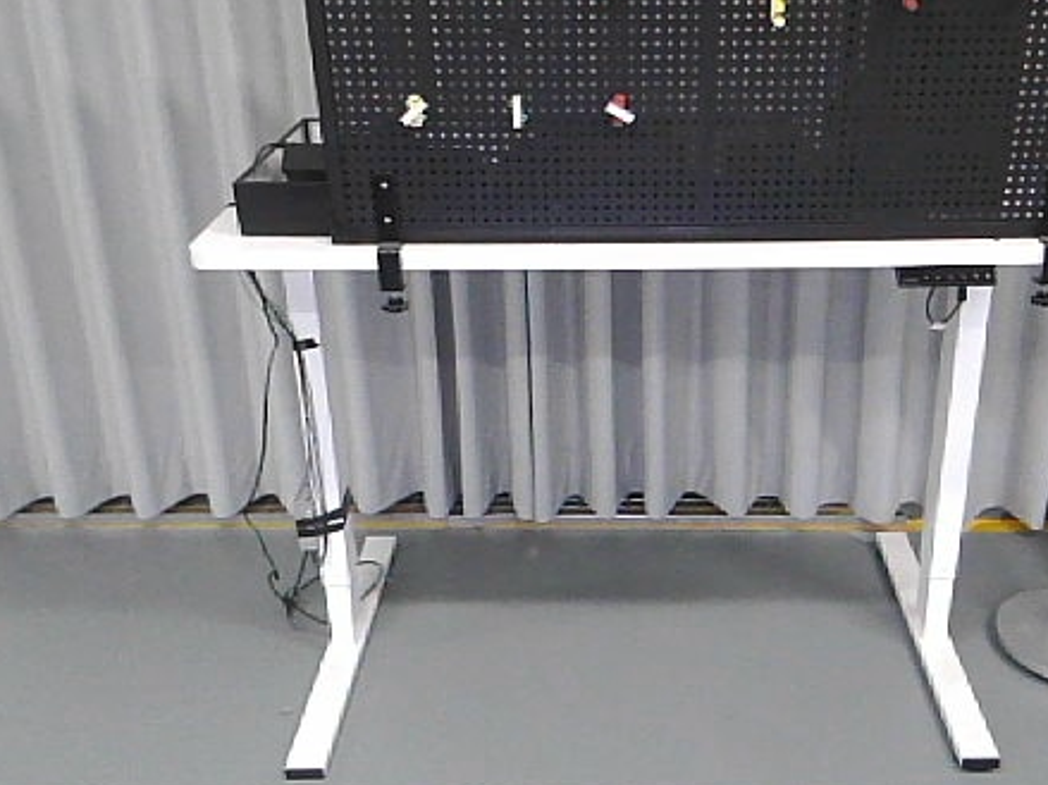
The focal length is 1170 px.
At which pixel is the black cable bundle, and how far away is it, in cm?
(290, 497), 248.0 cm
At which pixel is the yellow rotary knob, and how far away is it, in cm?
(777, 8), 138.9 cm
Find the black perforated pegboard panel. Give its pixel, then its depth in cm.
(533, 53), 141.9 cm
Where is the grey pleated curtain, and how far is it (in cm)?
(75, 63), 214.1 cm
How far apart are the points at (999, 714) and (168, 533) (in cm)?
171.6
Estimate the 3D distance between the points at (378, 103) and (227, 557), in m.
1.236
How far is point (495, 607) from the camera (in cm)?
223.8
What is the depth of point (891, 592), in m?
2.267
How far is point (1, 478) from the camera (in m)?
2.499
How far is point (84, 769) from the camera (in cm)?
188.1
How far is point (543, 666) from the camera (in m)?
2.068
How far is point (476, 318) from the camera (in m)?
2.336
